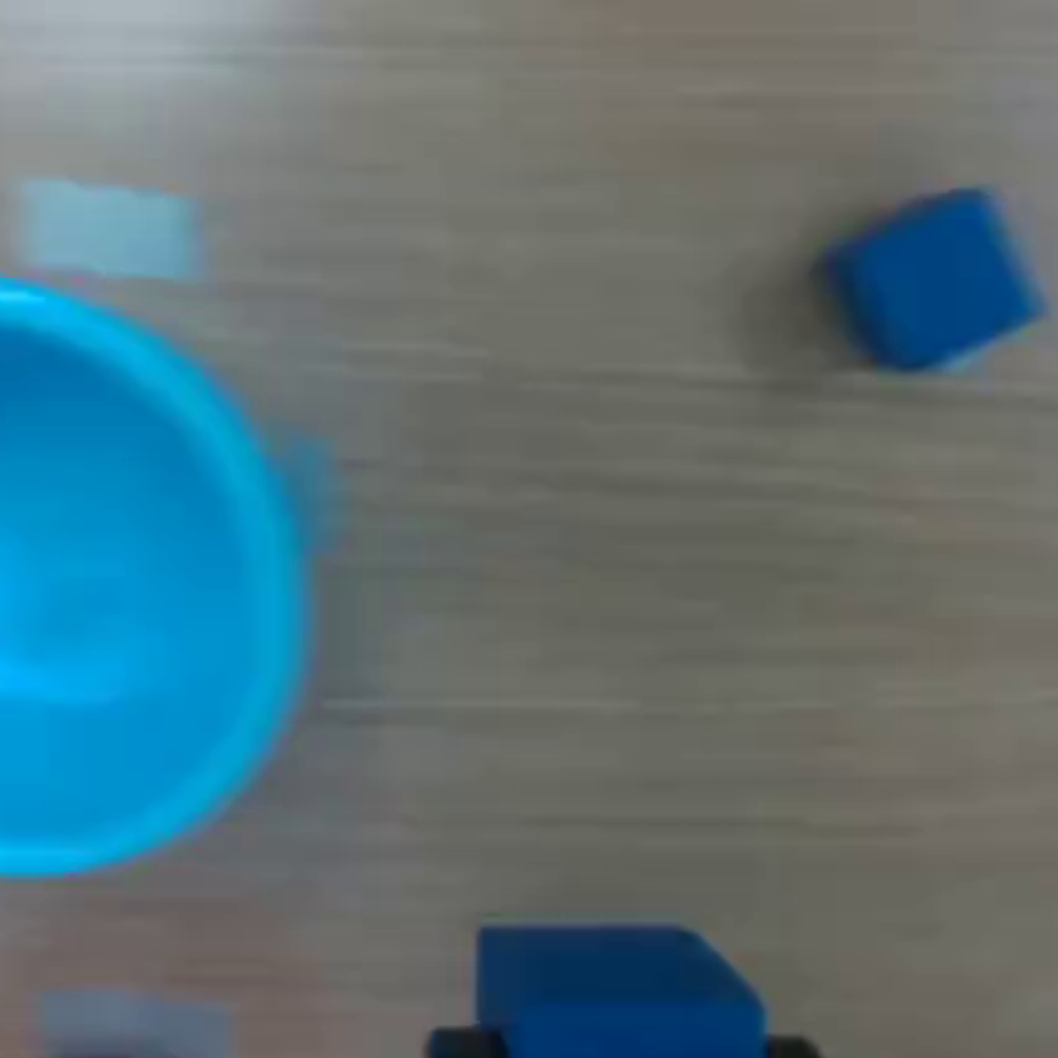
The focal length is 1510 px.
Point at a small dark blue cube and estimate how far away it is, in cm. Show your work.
Position in the image: (935, 283)
Edges: (899, 214), (971, 352)
Size in pixels = √((971 − 899)² + (352 − 214)²) = 156 px
Actual size ≈ 2.8 cm
Depth = focal length × actual size ÷ size in pixels = 1510 × 2.8 ÷ 156 = 27.1 cm
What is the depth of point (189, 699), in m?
0.285
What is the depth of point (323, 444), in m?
0.308
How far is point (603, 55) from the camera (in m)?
0.286
